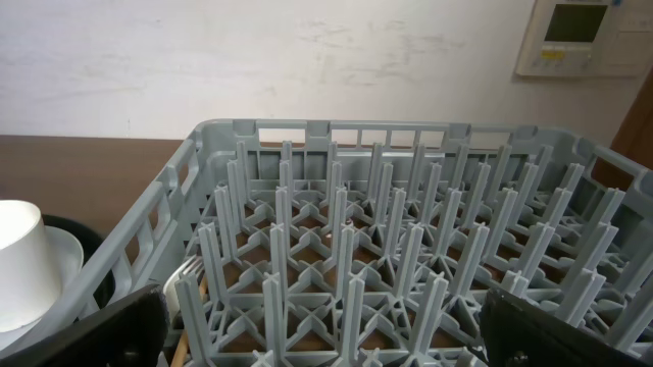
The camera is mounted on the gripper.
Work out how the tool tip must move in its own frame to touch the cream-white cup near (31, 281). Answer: left by 0.224 metres, then down by 0.102 metres, then forward by 0.122 metres
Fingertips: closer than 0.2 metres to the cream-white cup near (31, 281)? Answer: nope
